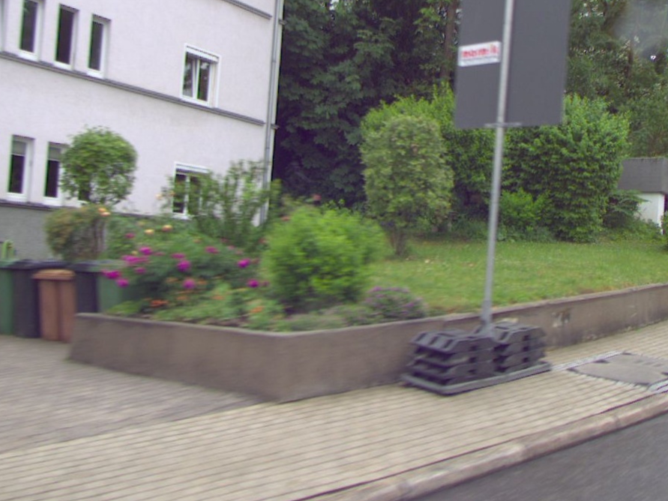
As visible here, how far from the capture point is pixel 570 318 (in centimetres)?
912

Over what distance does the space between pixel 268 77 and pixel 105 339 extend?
14.4 m

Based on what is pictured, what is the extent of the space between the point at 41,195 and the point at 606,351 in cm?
1223

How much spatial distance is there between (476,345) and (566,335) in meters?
2.72

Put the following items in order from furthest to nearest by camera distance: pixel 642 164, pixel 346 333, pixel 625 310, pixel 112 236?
pixel 642 164, pixel 112 236, pixel 625 310, pixel 346 333

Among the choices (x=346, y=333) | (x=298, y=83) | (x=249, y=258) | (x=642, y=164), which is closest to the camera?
(x=346, y=333)

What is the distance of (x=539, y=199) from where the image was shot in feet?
55.7

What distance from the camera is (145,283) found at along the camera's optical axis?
8.04 m

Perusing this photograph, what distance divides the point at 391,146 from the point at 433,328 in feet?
20.9

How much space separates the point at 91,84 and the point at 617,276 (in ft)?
39.4

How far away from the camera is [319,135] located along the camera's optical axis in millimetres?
22528

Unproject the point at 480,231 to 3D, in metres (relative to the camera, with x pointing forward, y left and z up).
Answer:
(16.86, -3.32, 0.42)

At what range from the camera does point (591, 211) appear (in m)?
17.2

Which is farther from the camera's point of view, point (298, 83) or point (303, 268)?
point (298, 83)

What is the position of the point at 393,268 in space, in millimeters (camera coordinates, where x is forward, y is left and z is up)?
(11083, -885, -253)

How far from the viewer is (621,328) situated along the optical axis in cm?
1009

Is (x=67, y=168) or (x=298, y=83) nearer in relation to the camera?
(x=67, y=168)

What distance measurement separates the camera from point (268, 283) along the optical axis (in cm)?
861

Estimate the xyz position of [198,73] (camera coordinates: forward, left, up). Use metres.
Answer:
(19.32, 3.53, 4.43)

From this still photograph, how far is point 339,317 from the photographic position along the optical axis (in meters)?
6.72

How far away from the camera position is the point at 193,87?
63.2ft

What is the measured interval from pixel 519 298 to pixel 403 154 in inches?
184

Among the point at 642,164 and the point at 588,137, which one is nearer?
the point at 588,137
